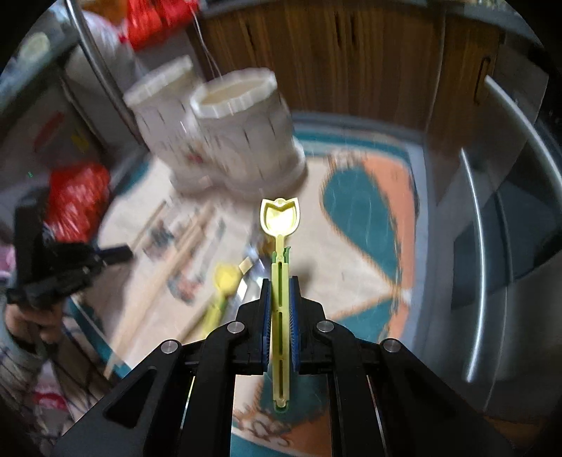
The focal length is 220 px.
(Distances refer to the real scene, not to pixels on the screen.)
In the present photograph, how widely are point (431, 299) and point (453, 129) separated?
539mm

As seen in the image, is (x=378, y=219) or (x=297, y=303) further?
(x=378, y=219)

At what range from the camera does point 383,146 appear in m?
0.25

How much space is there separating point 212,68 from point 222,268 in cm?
121.9

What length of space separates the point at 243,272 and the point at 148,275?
118mm

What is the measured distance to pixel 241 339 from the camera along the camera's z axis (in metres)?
0.07

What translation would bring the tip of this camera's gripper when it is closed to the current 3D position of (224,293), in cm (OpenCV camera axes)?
(-5.0, 1.5, 4.6)

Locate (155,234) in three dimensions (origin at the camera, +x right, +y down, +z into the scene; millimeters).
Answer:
(-158, 3, 239)

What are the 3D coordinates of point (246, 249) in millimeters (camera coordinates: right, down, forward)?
(-34, 16, 209)

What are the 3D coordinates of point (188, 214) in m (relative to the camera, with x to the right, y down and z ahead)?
(-0.112, -0.022, 0.244)

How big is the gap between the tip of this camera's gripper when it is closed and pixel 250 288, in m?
0.07

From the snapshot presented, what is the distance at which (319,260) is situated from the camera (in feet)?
0.62

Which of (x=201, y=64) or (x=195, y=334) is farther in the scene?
(x=201, y=64)

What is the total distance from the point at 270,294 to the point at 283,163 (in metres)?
0.15

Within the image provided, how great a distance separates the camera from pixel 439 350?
347mm

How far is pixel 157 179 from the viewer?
292 mm

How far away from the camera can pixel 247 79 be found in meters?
0.17

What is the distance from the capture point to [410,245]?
18.4cm

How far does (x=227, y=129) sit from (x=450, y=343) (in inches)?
21.38

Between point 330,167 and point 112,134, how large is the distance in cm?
88.3

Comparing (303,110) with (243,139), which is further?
(303,110)

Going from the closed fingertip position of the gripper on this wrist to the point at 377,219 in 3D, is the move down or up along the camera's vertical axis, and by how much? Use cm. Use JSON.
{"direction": "up", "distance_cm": 4.9}

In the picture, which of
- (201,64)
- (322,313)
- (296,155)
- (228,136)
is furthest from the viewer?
(201,64)

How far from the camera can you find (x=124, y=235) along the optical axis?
24.9cm

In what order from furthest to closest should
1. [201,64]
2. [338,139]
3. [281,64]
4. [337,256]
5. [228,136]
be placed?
[201,64] > [281,64] > [338,139] > [337,256] > [228,136]

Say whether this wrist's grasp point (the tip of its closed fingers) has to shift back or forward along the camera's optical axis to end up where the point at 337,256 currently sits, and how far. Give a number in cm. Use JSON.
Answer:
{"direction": "forward", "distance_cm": 5.8}

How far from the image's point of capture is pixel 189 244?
22.1cm
